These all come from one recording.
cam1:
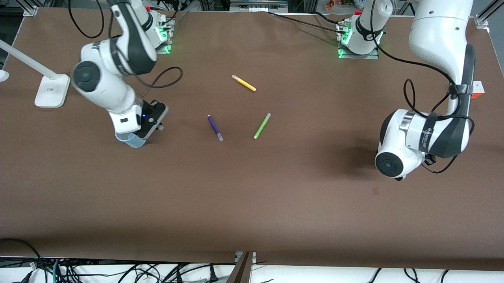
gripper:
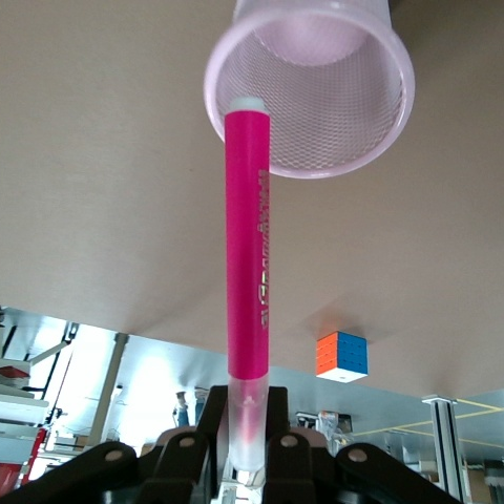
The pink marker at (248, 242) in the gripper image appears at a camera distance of 12.9 centimetres.
